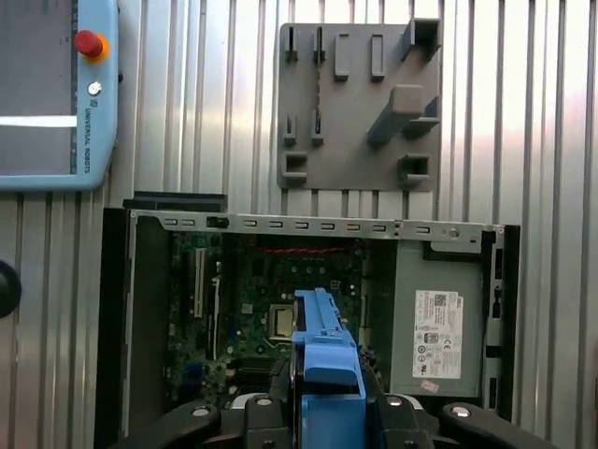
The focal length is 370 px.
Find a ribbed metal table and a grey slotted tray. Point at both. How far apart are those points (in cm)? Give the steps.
Ribbed metal table: pixel (234, 112), depth ≈ 48.8 cm
Grey slotted tray: pixel (355, 140), depth ≈ 47.9 cm
Gap across the image ≈ 16.3 cm
Depth gap = 48.8 - 47.9 = 0.9 cm
Straight-line distance = sqrt(gap across the image^2 + depth gap^2) = sqrt(16.3^2 + 0.9^2) = 16.3 cm
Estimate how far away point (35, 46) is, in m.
0.461
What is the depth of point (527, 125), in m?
0.483
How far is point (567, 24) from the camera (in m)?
0.483
